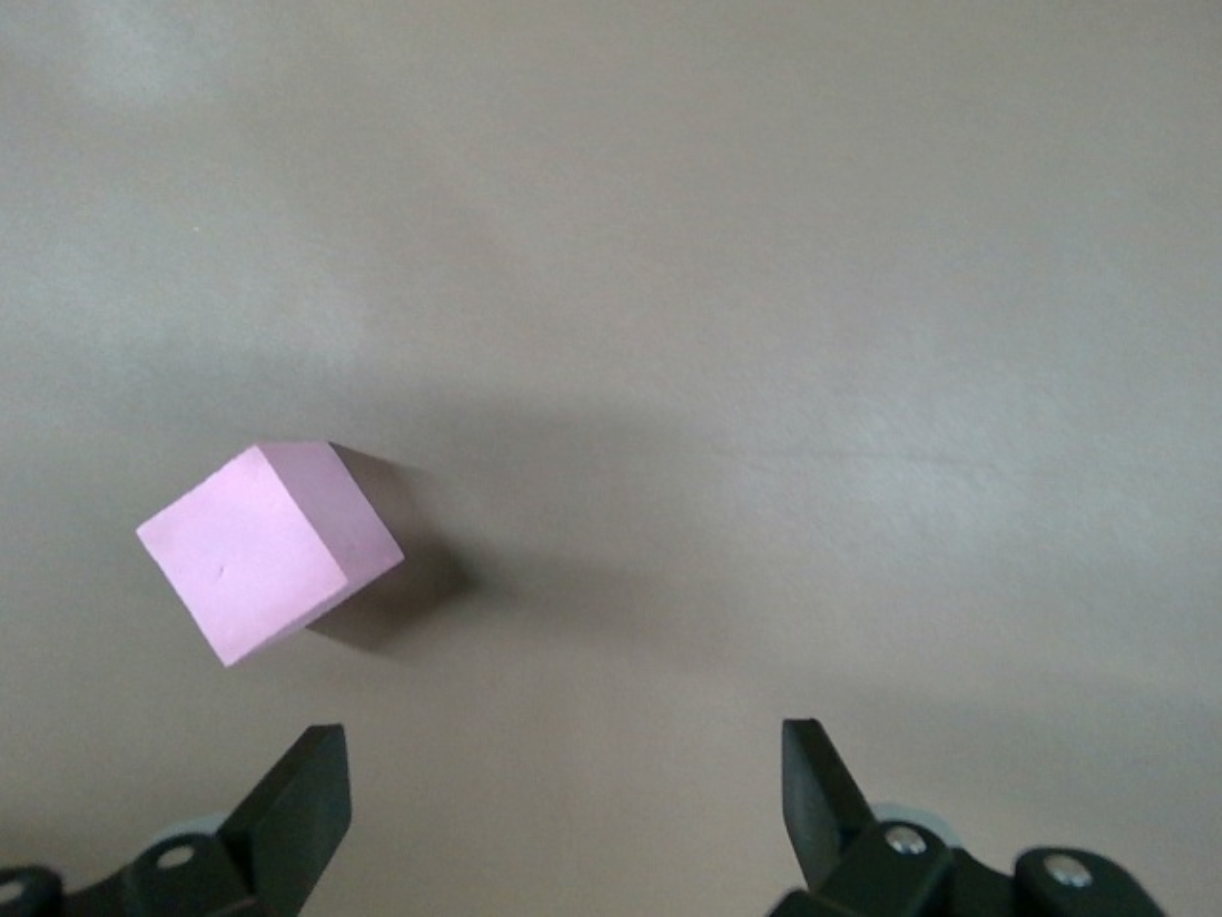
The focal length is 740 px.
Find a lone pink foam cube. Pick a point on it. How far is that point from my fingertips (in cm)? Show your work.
Where the fingertips would meet: pixel (566, 730), depth: about 16.4 cm
Lone pink foam cube: pixel (268, 549), depth: about 27.0 cm
Forward = object depth - fingertip depth = 27.0 - 16.4 = 10.6 cm
Right of the fingertips: about -11.7 cm
Down from the fingertips: about -2.8 cm
Straight-line distance = sqrt(forward^2 + right^2 + down^2) = sqrt(10.6^2 + (-11.7)^2 + (-2.8)^2) = 16.0 cm
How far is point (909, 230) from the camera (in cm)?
30.9
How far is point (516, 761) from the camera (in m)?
0.33
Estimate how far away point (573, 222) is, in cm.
32.0
